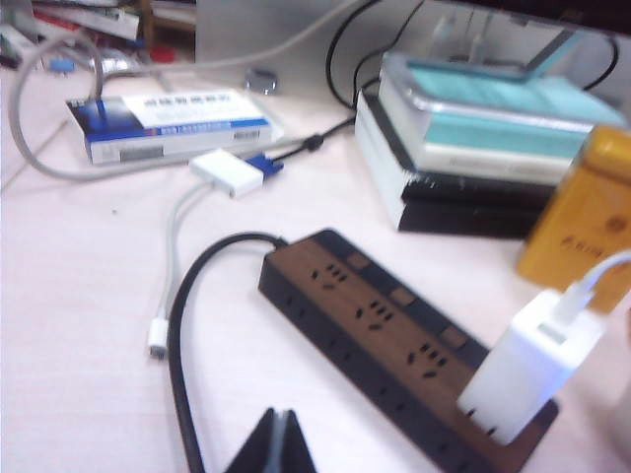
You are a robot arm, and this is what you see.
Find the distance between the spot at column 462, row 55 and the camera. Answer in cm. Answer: 59.5 cm
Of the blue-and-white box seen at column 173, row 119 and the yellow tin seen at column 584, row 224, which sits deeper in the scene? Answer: The blue-and-white box
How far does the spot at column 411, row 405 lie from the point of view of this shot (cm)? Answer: 25.2 cm
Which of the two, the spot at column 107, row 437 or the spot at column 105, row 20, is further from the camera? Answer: The spot at column 105, row 20
